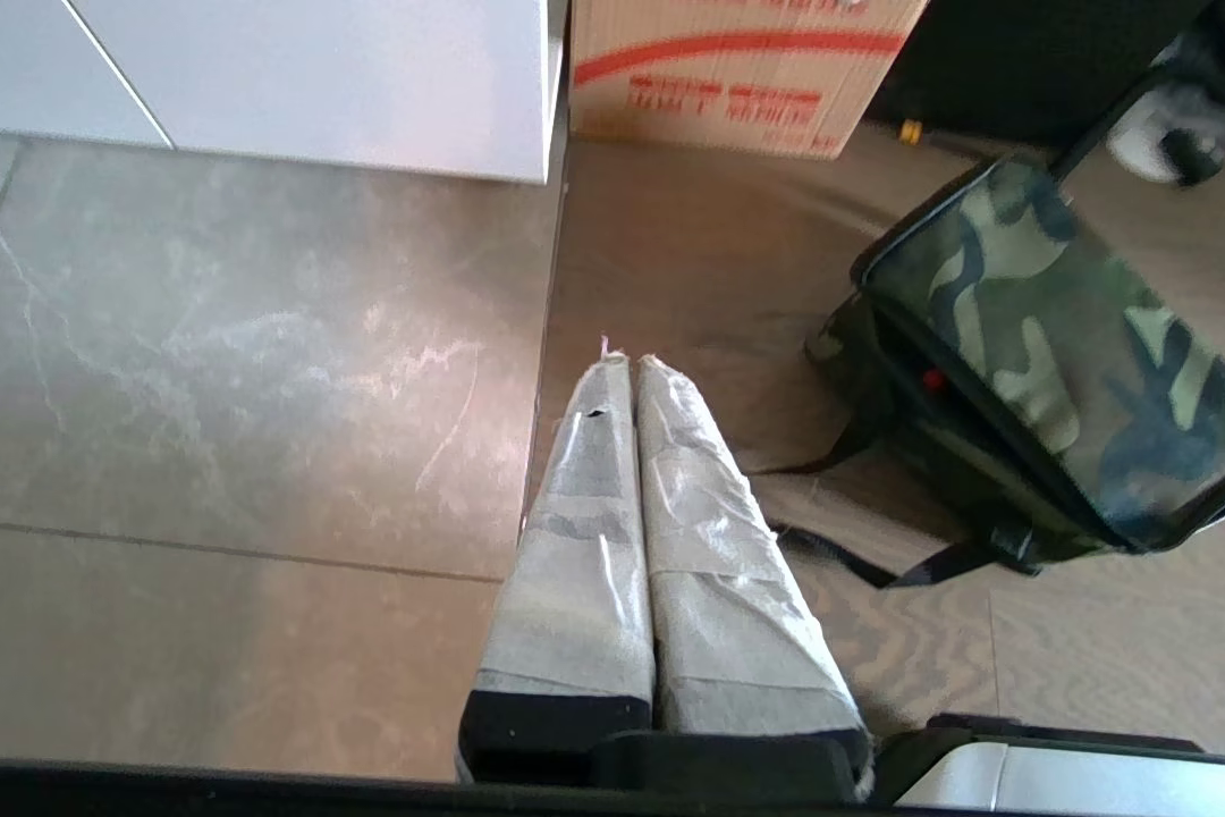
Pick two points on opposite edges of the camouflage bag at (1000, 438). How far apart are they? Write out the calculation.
Actual size ≈ 26.8 cm
Edge pixels: (855, 293), (1111, 550)
Size in the image = sqrt((1111 - 855)^2 + (550 - 293)^2) = 363 px
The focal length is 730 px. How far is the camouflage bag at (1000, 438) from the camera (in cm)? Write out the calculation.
Distance = focal length * actual size / size in the image = 730 * 26.8 / 363 = 53.9 cm
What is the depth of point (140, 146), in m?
0.80
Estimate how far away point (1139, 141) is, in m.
0.82
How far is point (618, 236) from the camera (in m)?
0.78
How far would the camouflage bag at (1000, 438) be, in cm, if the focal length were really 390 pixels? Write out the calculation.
Distance = focal length * actual size / size in the image = 390 * 26.8 / 363 = 28.8 cm
